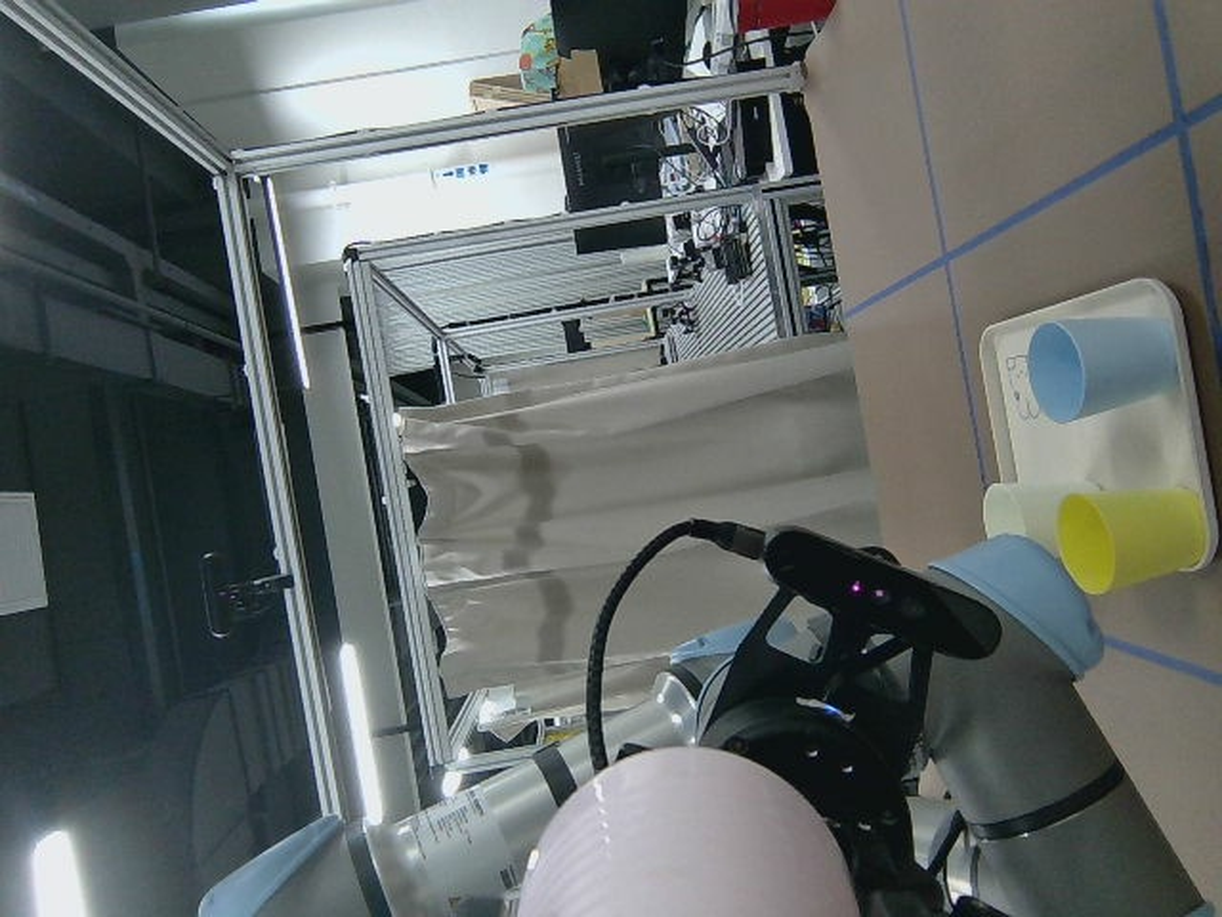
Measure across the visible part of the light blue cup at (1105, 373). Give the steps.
Actual size ≈ 6.4 cm
Endpoints: (1092, 319), (1114, 406)
Size in pixels = √((1114 - 1092)² + (406 - 319)²) = 90 px
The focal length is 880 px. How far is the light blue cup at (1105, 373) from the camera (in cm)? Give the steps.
Depth = focal length · actual size / size in pixels = 880 · 6.4 / 90 = 62.6 cm
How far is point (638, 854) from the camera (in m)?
0.21
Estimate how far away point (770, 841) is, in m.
0.22
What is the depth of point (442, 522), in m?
1.97
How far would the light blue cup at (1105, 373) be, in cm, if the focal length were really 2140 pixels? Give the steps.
Depth = focal length · actual size / size in pixels = 2140 · 6.4 / 90 = 152.2 cm
